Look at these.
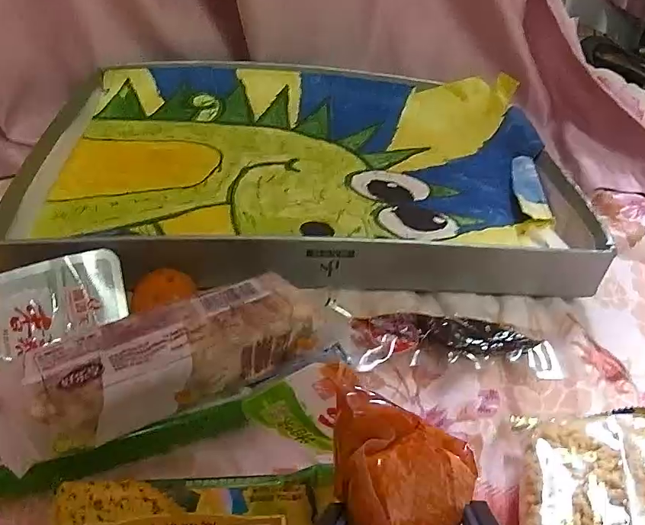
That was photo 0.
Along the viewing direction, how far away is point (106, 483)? 187 millimetres
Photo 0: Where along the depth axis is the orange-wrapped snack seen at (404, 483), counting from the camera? 130 millimetres
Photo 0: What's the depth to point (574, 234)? 343 millimetres
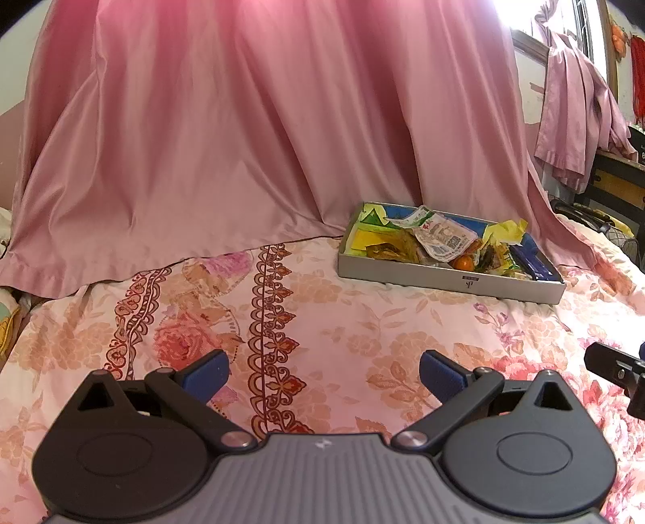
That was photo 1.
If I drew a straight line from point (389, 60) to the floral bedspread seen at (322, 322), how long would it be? 482 millimetres
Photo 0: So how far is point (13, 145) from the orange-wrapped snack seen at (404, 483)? 411 millimetres
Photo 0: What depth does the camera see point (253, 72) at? 469 millimetres
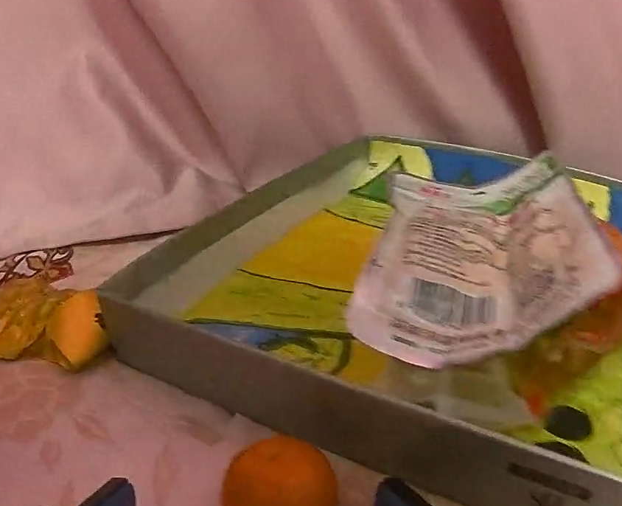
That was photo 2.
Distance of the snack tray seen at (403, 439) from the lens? 148 millimetres
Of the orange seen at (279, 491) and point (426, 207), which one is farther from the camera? point (426, 207)
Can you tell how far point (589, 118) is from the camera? 318 millimetres
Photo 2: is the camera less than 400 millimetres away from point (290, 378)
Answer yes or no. yes
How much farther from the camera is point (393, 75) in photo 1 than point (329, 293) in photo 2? 182 millimetres
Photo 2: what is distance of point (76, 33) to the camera 417 millimetres
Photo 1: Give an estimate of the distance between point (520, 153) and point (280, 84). 492 millimetres
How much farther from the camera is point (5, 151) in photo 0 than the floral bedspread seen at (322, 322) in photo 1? 59 millimetres
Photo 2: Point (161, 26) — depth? 341 millimetres
